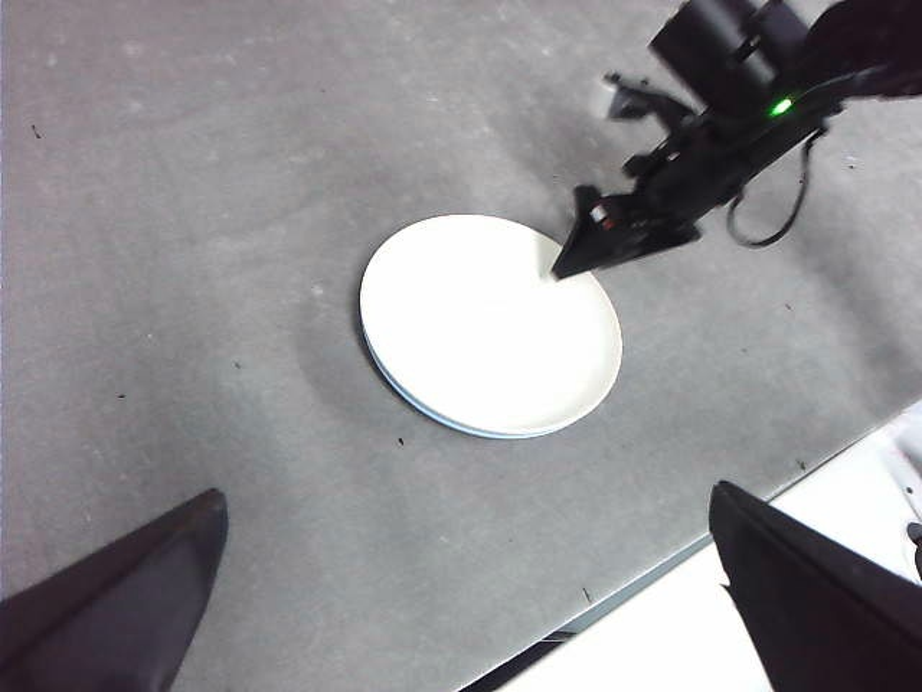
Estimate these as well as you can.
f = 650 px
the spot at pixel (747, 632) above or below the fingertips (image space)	below
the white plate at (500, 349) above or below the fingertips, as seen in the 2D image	above
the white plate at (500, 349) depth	19.7 inches
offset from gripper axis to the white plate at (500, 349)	right: 0.8 inches, then down: 4.2 inches
